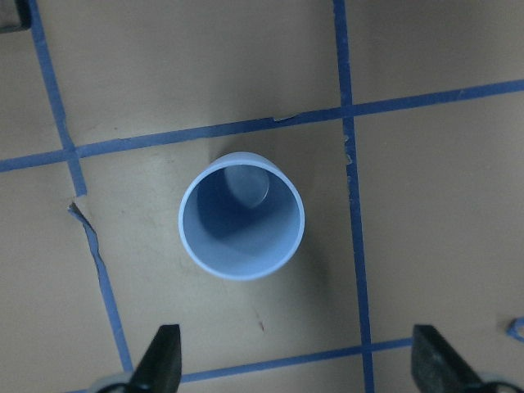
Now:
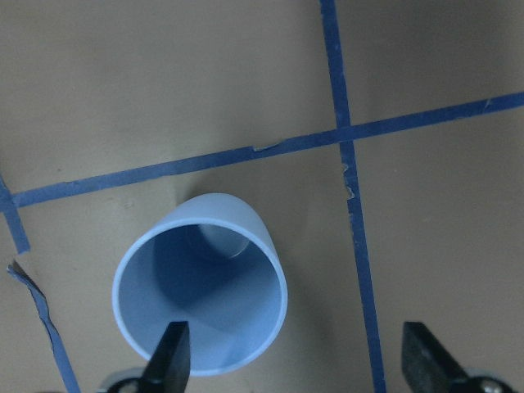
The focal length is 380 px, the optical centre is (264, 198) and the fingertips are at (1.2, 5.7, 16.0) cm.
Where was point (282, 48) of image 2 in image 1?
[301, 40]
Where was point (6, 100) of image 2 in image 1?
[77, 69]
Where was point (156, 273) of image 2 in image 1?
[200, 212]
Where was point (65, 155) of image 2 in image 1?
[121, 116]
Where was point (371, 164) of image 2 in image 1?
[366, 137]
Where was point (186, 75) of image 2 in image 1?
[223, 58]
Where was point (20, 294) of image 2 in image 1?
[76, 230]
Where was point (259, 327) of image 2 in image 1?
[276, 252]
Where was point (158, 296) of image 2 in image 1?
[201, 227]
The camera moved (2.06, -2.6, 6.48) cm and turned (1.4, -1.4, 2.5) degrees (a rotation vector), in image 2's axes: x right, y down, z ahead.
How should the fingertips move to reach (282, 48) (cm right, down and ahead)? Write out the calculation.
Match in image 1: (301, 40)
Lens distortion: small
Without the rotation = (301, 40) rotated by (-1.4, 1.4, -2.5) degrees = (303, 49)
Parallax in x = 303 - 282 = 21 px
Pixels from centre = 303 - 264 = 39 px
Depth = (focal length · move right - pixels from centre · move ahead) / parallax = (380 · 2.06 - 39 · 6.48) / 21 = (782.8 - 252.72) / 21 = 530.08 / 21 = 25.2 cm
Right of the camera = (x - centre x) · depth / focal length = (282 - 264) · 25.2 / 380 = 1.2 cm
Down from the camera = (y - centre y) · depth / focal length = (48 - 198) · 25.2 / 380 = -9.9 cm
From the fingertips = (right, down, depth) - fingertips = (1.2, -9.9, 25.2) - (1.2, 5.7, 16.0) = (0.0, -15.6, 9.2) cm
Would the fingertips close on that exact spot? no
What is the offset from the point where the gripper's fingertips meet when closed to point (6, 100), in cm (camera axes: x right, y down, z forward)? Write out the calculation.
Match in image 1: (77, 69)
Lens distortion: small
Without the rotation = (77, 69) rotated by (-1.4, 1.4, -2.5) degrees = (85, 89)
Parallax in x = 85 - 6 = 79 px
Pixels from centre = 85 - 264 = -179 px
Depth = (focal length · move right - pixels from centre · move ahead) / parallax = (380 · 2.06 - (-179) · 6.48) / 79 = (782.8 - (-1159.92)) / 79 = 1942.72 / 79 = 24.6 cm
Right of the camera = (x - centre x) · depth / focal length = (6 - 264) · 24.6 / 380 = -16.7 cm
Down from the camera = (y - centre y) · depth / focal length = (100 - 198) · 24.6 / 380 = -6.3 cm
From the fingertips = (right, down, depth) - fingertips = (-16.7, -6.3, 24.6) - (1.2, 5.7, 16.0) = (-17.9, -12.0, 8.6) cm
Would the fingertips close on that exact spot? no
